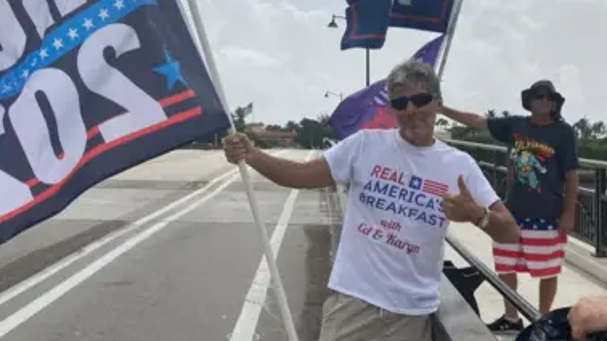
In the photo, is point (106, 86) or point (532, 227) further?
point (532, 227)

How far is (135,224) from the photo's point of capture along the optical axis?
47.8 ft

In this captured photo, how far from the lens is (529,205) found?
5851 mm

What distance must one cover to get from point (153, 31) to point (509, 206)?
10.4ft

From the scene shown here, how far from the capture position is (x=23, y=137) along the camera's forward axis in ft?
12.1

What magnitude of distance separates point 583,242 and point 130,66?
7.44 m

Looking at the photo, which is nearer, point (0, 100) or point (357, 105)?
point (0, 100)

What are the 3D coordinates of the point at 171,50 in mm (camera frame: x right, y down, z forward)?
(-571, -516, 3731)

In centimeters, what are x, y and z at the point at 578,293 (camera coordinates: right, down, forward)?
(236, 106, 768)

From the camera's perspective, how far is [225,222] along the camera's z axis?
49.7ft

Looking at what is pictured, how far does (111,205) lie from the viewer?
1796 cm

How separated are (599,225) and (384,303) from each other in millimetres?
6040

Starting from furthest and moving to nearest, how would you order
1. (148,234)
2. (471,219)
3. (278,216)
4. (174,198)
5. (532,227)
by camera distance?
(174,198) > (278,216) > (148,234) > (532,227) > (471,219)

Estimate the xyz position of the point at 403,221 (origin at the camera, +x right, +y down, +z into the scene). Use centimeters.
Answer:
(41, 21, 362)

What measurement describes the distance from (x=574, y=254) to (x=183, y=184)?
1684 centimetres

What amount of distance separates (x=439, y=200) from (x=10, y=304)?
18.4 feet

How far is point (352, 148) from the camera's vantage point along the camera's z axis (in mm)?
3786

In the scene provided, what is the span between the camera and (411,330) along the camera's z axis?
3.64 m

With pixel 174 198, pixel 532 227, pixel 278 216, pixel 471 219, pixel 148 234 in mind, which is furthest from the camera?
pixel 174 198

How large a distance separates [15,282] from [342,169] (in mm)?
6358

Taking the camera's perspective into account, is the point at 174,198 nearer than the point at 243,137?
No

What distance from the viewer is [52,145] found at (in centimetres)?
368

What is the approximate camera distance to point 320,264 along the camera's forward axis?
10.7m
